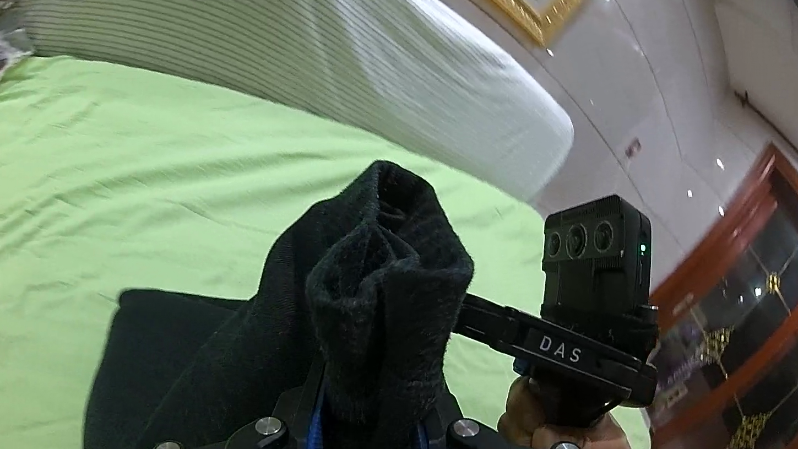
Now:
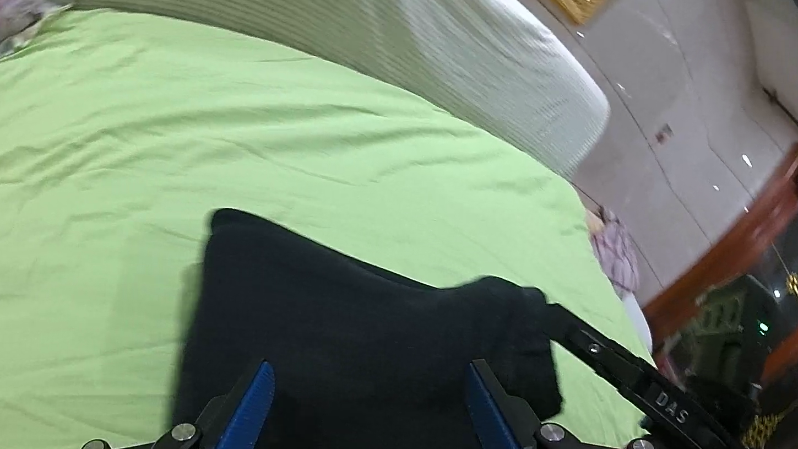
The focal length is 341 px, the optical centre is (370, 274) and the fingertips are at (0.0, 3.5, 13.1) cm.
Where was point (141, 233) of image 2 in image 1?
[91, 303]
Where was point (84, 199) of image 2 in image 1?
[40, 268]
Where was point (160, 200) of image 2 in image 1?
[109, 268]
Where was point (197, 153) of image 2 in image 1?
[144, 217]
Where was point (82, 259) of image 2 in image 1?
[40, 329]
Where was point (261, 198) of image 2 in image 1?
[204, 260]
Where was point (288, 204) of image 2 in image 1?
[229, 264]
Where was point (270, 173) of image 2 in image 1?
[214, 233]
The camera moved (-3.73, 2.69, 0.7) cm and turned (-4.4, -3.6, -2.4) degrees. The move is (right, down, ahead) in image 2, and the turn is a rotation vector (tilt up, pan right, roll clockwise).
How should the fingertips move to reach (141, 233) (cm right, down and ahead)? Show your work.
Same point in image 1: (91, 303)
Lens distortion: too large to triangulate
Depth by eye ≈ 21.2 cm
Right of the camera ≈ -17.2 cm
Down from the camera ≈ -3.0 cm
From the fingertips = (right, down, depth) - fingertips = (-17.2, -3.0, 21.2) - (0.0, 3.5, 13.1) = (-17.2, -6.5, 8.1) cm
Between the fingers? no
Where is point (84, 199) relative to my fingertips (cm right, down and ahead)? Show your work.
Same point in image 1: (40, 268)
Lens distortion: too large to triangulate
Depth by eye ≈ 19.6 cm
Right of the camera ≈ -22.9 cm
Down from the camera ≈ -6.0 cm
From the fingertips = (right, down, depth) - fingertips = (-22.9, -6.0, 19.6) - (0.0, 3.5, 13.1) = (-22.9, -9.5, 6.5) cm
Between the fingers? no
